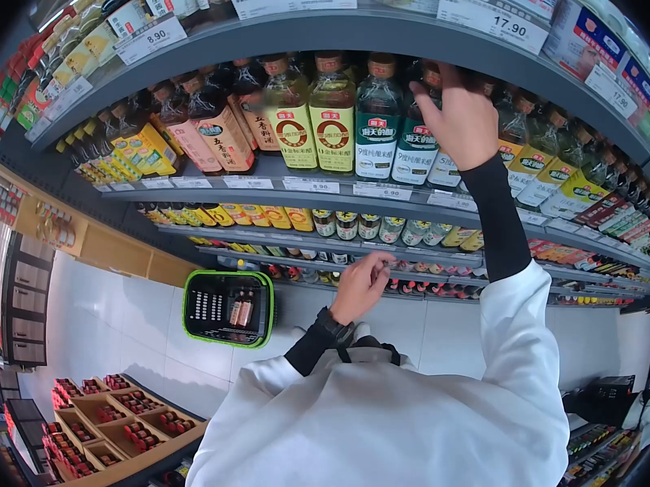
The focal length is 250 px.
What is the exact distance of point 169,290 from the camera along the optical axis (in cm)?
163.4

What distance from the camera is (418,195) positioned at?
1.455 ft

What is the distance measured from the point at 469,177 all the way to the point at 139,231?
3.390ft

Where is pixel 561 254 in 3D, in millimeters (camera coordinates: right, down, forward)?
(807, 26, 560)

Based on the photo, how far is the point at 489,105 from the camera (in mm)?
198

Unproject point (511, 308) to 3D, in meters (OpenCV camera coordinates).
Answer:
(0.260, 0.088, 0.266)

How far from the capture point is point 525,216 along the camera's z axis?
1.252 ft

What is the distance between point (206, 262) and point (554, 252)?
1544 mm

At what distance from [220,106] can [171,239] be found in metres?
0.810

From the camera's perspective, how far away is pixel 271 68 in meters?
0.252

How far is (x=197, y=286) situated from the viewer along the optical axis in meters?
1.250

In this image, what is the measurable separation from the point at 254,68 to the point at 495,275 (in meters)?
0.455

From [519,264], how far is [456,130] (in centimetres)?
19.1

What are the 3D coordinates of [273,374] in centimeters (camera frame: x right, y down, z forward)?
(-9.0, 22.9, 38.8)

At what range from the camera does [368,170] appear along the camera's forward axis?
407mm

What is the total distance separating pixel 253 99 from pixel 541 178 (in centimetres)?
51.2

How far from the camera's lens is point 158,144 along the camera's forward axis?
0.403m

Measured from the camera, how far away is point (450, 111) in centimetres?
20.8
